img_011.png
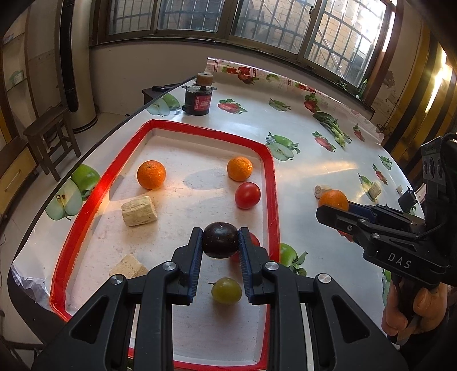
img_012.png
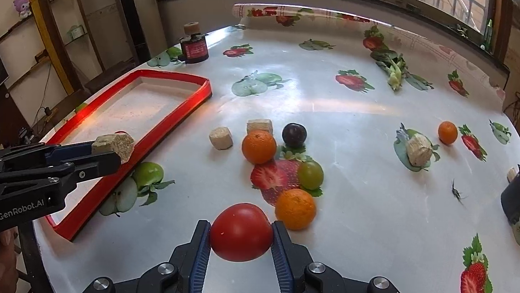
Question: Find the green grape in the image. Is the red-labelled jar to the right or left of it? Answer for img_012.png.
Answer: left

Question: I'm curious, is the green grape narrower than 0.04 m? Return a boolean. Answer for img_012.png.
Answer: true

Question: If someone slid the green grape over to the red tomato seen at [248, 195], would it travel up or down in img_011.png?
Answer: up

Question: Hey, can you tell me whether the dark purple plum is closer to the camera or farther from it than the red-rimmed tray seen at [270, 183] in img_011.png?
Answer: closer

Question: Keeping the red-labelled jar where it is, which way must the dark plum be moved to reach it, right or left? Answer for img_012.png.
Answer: left

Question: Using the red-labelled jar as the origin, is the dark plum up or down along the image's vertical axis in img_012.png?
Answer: down

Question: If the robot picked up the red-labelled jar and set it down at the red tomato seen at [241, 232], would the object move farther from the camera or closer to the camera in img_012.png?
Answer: closer

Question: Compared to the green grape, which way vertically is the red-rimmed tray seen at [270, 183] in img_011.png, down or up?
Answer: up

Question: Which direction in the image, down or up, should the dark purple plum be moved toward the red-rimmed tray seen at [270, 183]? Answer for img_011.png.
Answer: up

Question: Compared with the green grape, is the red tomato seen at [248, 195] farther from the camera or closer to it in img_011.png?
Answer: farther

